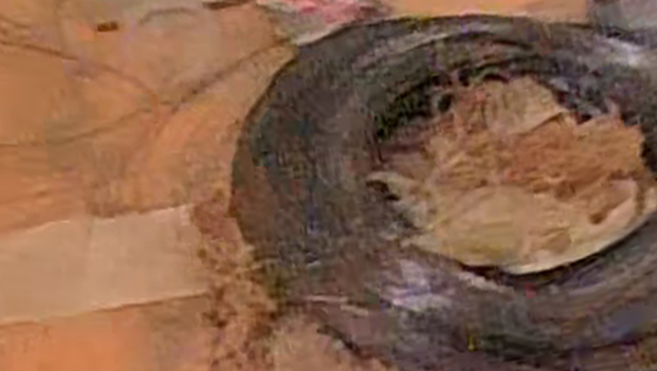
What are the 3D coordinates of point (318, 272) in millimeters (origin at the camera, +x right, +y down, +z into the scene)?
(-6, 52, 652)

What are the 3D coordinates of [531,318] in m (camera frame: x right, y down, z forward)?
(0.115, 0.076, 0.608)

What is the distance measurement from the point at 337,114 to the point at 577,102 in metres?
0.170

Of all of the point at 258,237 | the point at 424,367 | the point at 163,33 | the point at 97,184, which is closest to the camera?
the point at 424,367

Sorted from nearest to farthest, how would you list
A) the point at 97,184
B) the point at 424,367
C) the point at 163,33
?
the point at 424,367 < the point at 97,184 < the point at 163,33

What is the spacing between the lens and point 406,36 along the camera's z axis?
0.787 metres

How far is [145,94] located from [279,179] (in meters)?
0.188

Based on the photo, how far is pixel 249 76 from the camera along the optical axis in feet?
2.731

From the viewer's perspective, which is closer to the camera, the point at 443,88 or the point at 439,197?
the point at 439,197

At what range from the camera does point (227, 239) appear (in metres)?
0.679

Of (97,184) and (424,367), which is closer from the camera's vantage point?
(424,367)

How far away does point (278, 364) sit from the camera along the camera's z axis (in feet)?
2.046

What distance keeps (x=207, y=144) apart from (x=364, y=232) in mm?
163

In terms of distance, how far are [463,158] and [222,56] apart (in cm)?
22.7

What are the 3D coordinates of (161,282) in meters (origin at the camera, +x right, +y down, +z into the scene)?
(-0.101, 0.059, 0.668)

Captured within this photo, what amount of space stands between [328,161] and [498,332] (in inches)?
6.95

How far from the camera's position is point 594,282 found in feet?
2.061

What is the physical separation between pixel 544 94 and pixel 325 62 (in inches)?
6.22

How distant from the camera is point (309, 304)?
64.0 centimetres

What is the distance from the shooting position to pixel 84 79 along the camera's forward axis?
835 millimetres

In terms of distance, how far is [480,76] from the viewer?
769 millimetres

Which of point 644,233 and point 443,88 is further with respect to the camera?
point 443,88

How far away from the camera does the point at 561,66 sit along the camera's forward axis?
0.770 m
